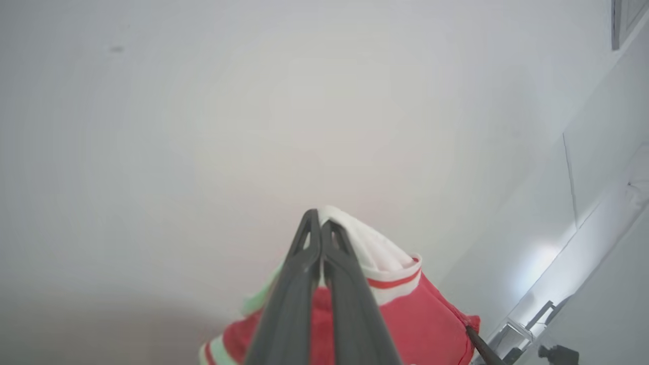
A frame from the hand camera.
I want to know how far the spot at pixel <43, 148> is from the camera. I need it in m. Format: JSON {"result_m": 0.221}
